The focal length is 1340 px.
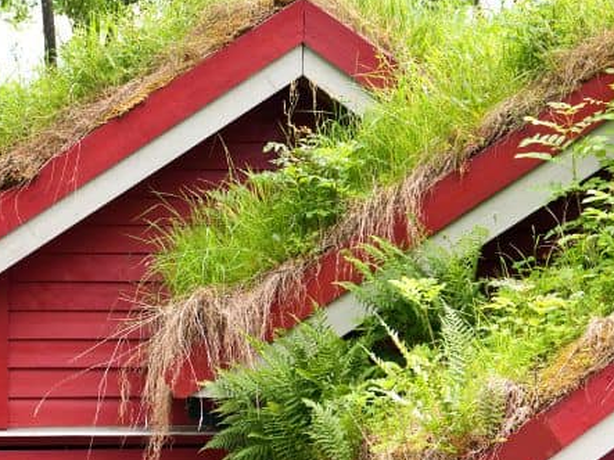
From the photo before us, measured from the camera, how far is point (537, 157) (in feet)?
22.0

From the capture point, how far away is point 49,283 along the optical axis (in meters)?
8.33

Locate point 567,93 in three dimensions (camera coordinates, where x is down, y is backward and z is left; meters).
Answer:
(-0.71, -7.01, -1.36)

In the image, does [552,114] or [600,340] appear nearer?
[600,340]

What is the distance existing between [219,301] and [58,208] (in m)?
1.22

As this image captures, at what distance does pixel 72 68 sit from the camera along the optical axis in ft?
28.2

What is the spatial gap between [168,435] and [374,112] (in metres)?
2.40

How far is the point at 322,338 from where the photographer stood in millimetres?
6369

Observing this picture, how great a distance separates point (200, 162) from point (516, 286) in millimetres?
2915

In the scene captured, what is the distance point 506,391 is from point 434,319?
1.61m

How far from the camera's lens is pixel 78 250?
8379 millimetres

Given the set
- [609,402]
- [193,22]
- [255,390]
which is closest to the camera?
[609,402]

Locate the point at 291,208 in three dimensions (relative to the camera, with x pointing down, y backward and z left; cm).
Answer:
(-12, -738, 8)

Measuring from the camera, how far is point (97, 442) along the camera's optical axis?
8.41 metres

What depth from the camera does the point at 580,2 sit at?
7550 millimetres

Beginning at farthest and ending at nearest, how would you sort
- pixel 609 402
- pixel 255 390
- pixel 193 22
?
pixel 193 22 > pixel 255 390 > pixel 609 402

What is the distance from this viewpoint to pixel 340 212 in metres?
7.19

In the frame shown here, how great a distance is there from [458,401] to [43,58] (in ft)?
17.3

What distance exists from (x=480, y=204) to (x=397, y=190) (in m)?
0.44

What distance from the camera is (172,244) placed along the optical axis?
820cm

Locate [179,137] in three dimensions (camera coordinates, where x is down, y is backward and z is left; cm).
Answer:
(-54, -785, 75)

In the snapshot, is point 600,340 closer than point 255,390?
Yes
